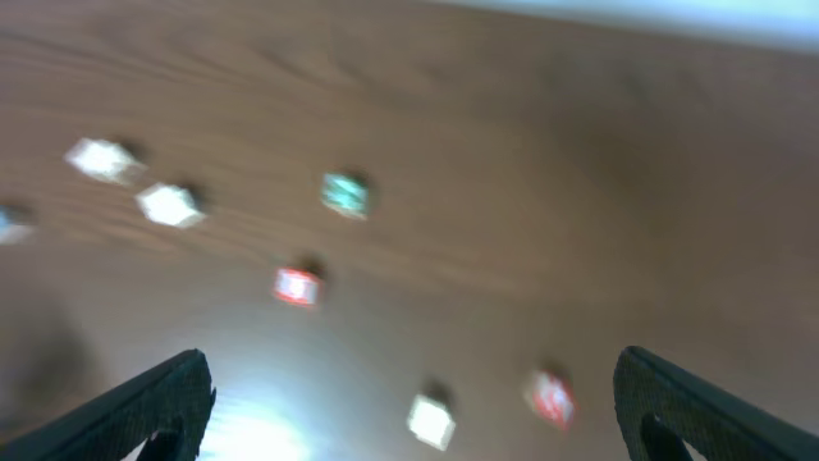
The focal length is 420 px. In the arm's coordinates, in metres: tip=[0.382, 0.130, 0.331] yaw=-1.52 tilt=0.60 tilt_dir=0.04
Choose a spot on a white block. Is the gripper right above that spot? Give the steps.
White block: at (430, 423)
Going straight down, the gripper lands at: (402, 318)
Gap right in the image ≈ 0.028 m
Gap up in the image ≈ -0.097 m
Image right, in the arm's axes = (cos(yaw), sin(yaw)) = (cos(-1.52), sin(-1.52)) = (0.051, -0.999)
Image up, in the arm's axes = (-sin(yaw), cos(yaw)) = (0.999, 0.051)
Move = gap right × image right + gap up × image up = 0.028 × (0.051, -0.999) + (-0.097) × (0.999, 0.051) = (-0.095, -0.033) m
Goal = tip + move = (0.382, 0.130) + (-0.095, -0.033) = (0.287, 0.097) m
Distance to move = √((-0.095)² + (-0.033)²) = 0.101 m
Lined up (within 0.02 m)? 0.101 ≥ 0.02, so no
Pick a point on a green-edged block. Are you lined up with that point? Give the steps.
Green-edged block: at (346, 194)
Going straight down, the gripper lands at: (402, 318)
Gap right in the image ≈ -0.059 m
Gap up in the image ≈ 0.125 m
Image right, in the arm's axes = (cos(yaw), sin(yaw)) = (cos(-1.52), sin(-1.52)) = (0.051, -0.999)
Image up, in the arm's axes = (-sin(yaw), cos(yaw)) = (0.999, 0.051)
Move = gap right × image right + gap up × image up = -0.059 × (0.051, -0.999) + 0.125 × (0.999, 0.051) = (0.122, 0.065) m
Goal = tip + move = (0.382, 0.130) + (0.122, 0.065) = (0.504, 0.195) m
Distance to move = √(0.122² + 0.065²) = 0.138 m
Lined up (within 0.02 m)? 0.138 ≥ 0.02, so no
